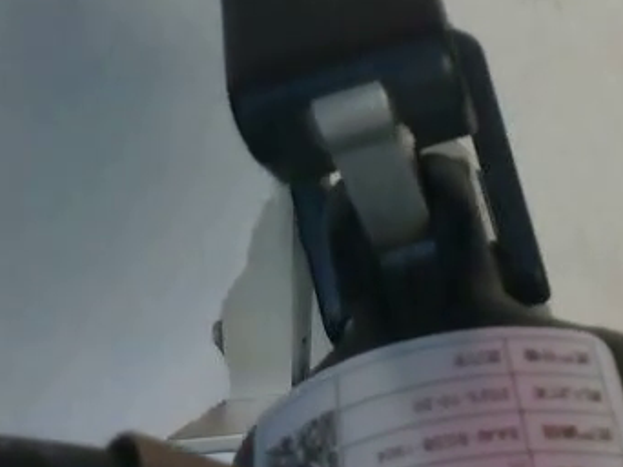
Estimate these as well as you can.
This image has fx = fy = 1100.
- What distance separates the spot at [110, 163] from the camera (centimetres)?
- 40.9 cm
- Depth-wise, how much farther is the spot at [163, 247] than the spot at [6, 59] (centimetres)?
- 7.9 cm
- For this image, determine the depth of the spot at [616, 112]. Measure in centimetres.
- 42.3 cm
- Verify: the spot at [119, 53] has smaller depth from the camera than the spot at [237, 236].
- Yes
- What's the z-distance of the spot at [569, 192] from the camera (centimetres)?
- 45.2 cm
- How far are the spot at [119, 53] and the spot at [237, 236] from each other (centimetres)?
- 10.4 cm
